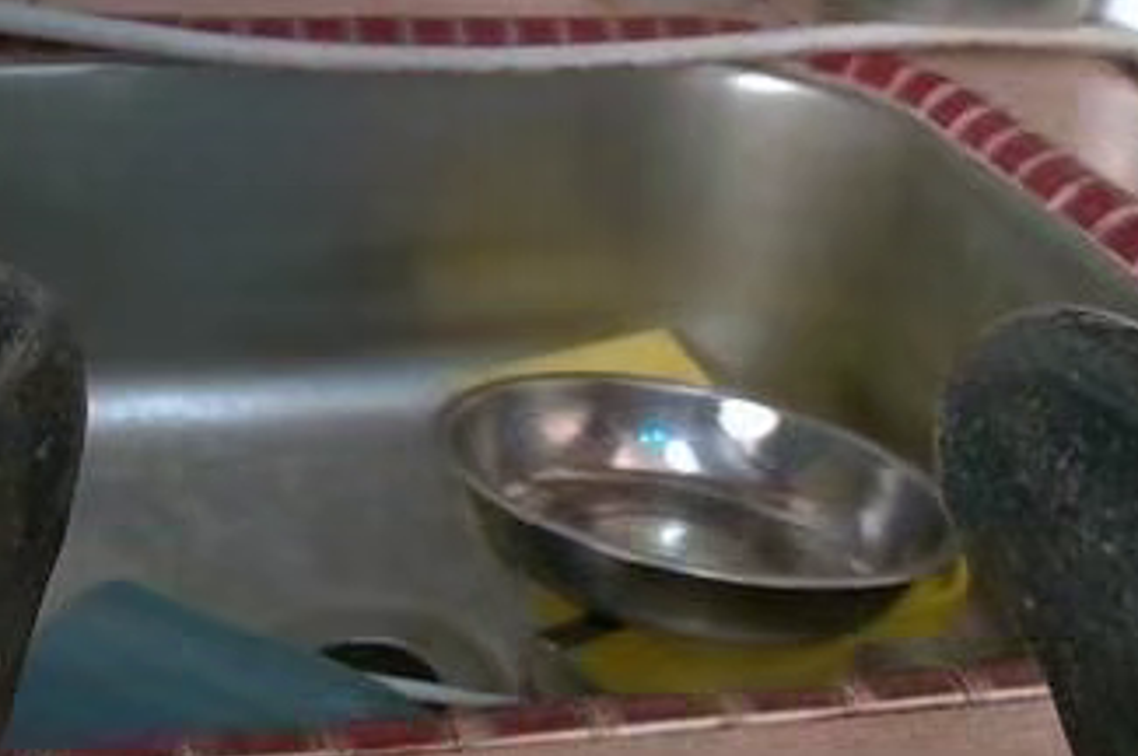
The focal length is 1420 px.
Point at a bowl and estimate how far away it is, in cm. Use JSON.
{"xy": [691, 509], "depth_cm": 42.7}
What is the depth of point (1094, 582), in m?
0.084
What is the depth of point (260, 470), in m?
0.520
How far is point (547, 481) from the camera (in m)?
0.412
